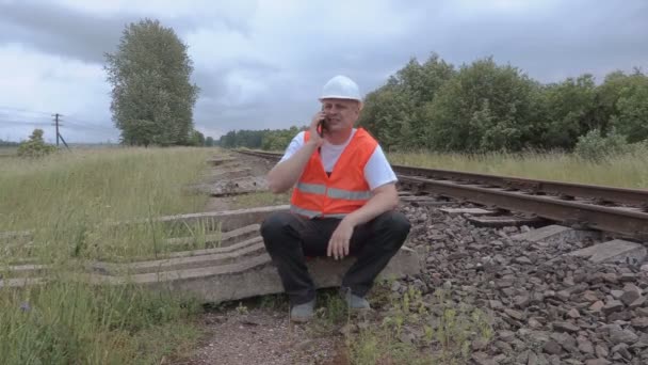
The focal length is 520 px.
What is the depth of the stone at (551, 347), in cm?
260.0
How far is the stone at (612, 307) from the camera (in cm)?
302.5
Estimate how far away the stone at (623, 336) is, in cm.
264.6
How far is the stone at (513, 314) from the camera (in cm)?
304.1
